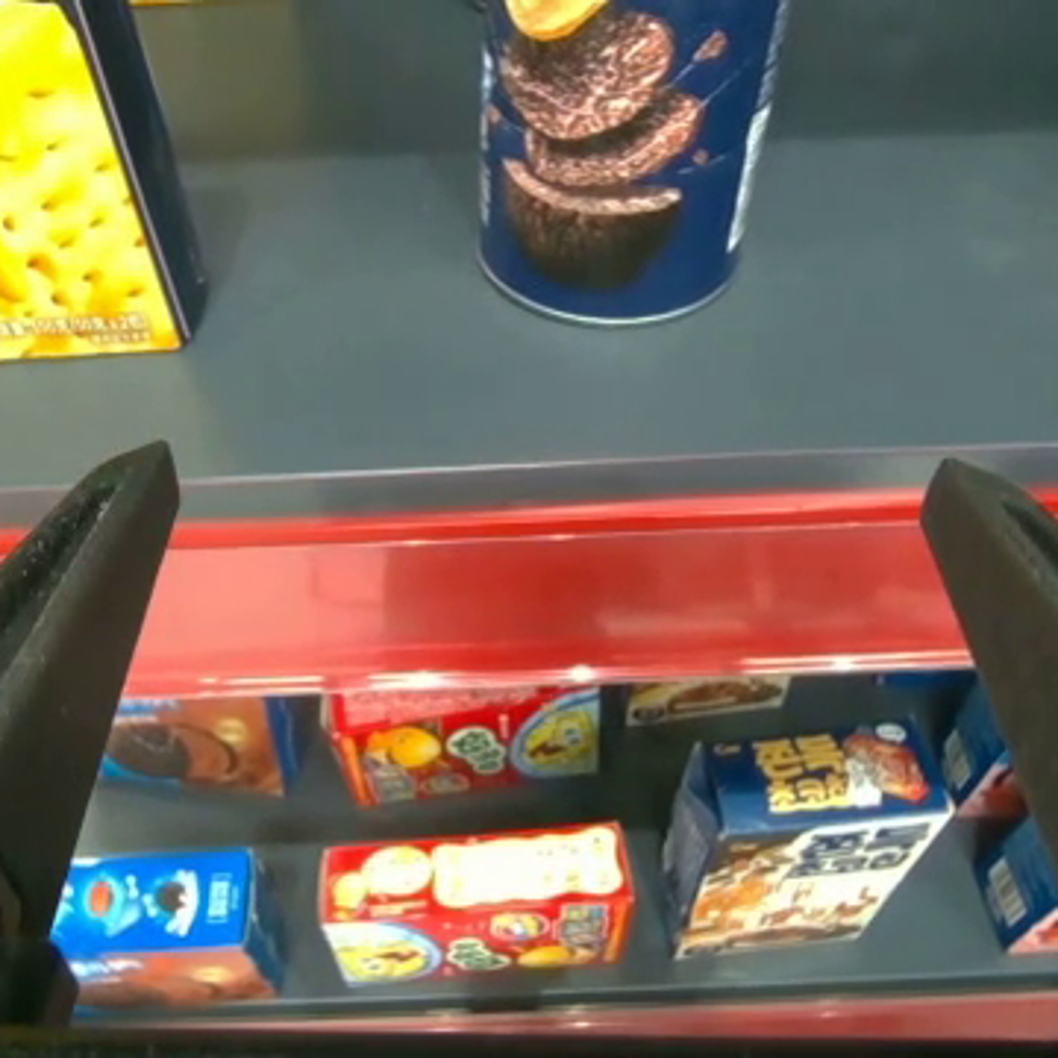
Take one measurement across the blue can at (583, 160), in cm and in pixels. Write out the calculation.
True size: about 6.1 cm
Edge pixels: (482, 159), (749, 164)
Size in pixels = sqrt((749 - 482)^2 + (164 - 159)^2) = 267 px
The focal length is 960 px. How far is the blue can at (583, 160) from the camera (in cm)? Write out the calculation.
Depth = focal length * true size / size in pixels = 960 * 6.1 / 267 = 21.9 cm
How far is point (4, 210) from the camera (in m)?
0.211
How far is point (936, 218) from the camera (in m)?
0.261
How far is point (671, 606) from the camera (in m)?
0.218
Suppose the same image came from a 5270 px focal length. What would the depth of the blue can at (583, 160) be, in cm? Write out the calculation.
Depth = focal length * true size / size in pixels = 5270 * 6.1 / 267 = 120.4 cm
